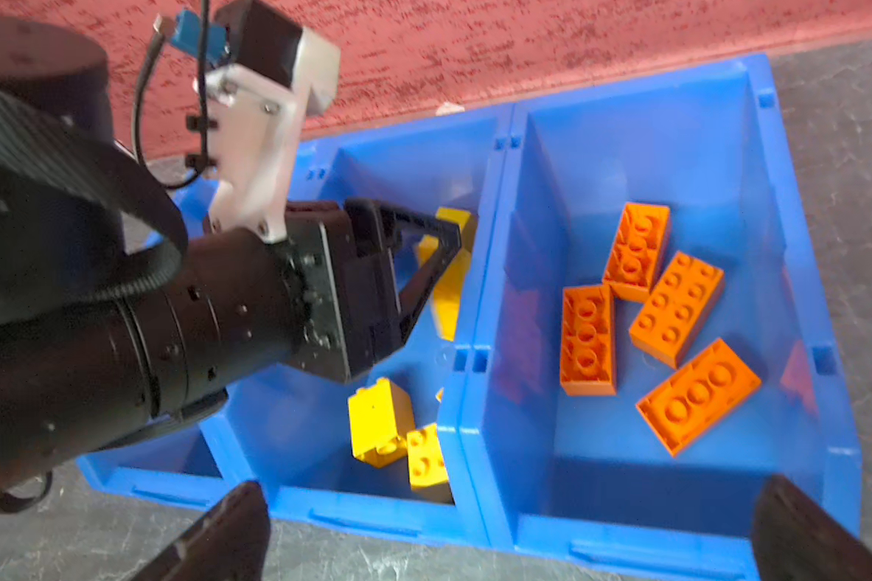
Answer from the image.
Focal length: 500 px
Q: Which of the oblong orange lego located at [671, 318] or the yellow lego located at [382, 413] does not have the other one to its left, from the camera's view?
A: the yellow lego
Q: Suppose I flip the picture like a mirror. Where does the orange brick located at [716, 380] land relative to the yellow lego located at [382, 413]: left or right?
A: left
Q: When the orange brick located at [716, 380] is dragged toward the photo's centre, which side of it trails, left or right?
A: right
